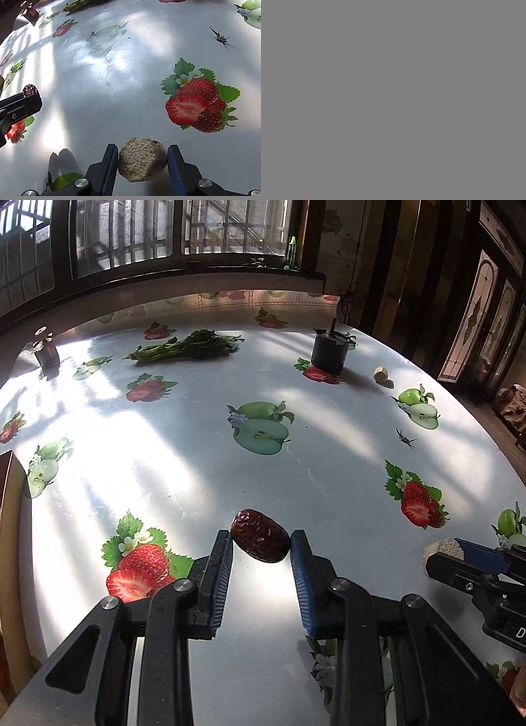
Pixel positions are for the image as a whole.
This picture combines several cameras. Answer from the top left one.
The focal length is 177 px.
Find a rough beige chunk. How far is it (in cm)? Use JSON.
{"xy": [142, 159], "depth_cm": 11.0}
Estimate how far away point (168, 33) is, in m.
0.235
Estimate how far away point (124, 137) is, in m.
0.165
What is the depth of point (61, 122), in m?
0.203
